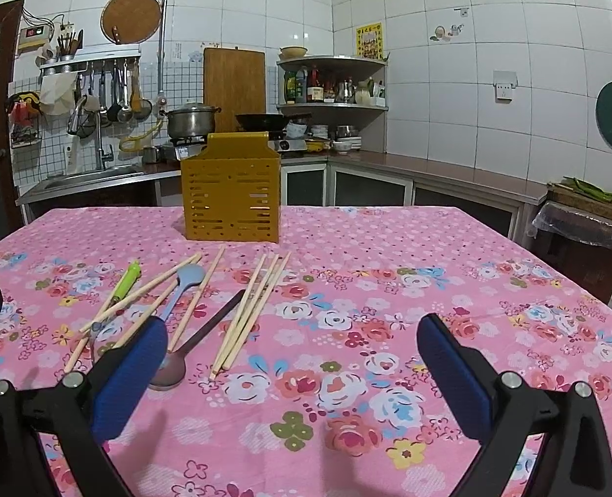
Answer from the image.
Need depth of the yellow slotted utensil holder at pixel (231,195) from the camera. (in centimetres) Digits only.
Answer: 43.8
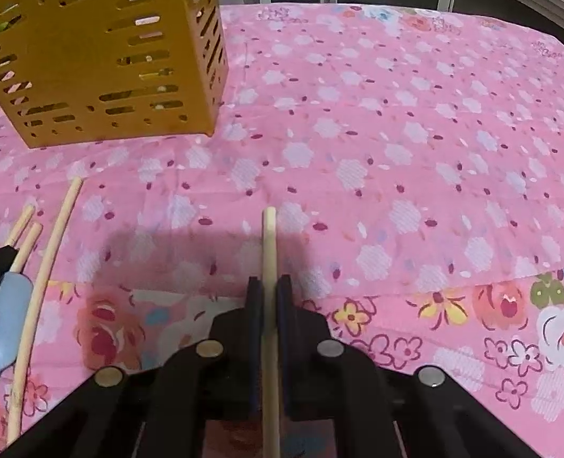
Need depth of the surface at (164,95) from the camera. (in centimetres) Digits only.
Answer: 15.6
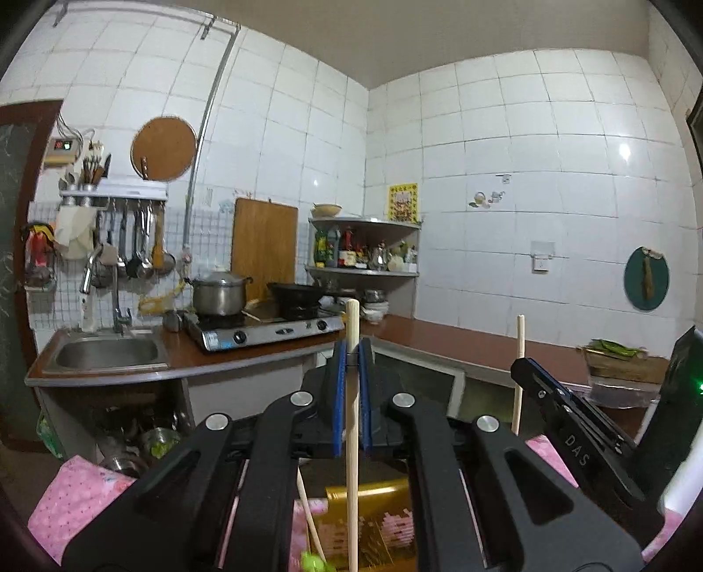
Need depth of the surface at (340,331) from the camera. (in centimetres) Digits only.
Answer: 136.9
